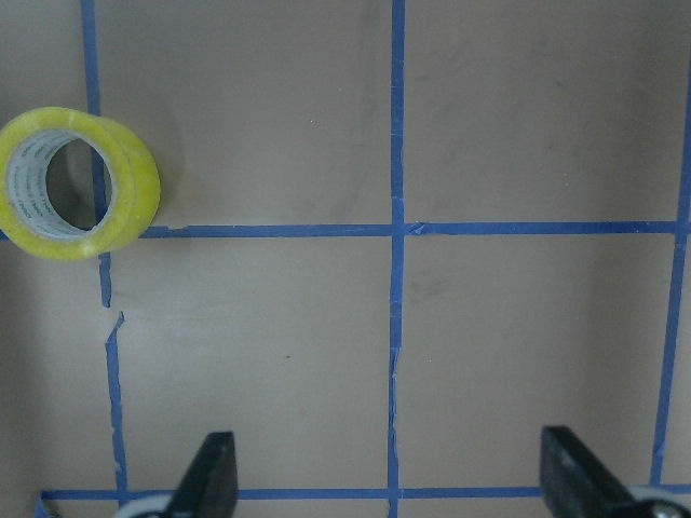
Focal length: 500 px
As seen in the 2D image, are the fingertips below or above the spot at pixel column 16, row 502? The fingertips appear above the spot at pixel column 16, row 502 in the 2D image.
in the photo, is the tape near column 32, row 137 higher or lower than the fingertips The tape near column 32, row 137 is higher in the photo.
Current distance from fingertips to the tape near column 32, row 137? Distance is 347 mm.
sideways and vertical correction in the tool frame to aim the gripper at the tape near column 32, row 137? Shift 241 mm left and 123 mm up.
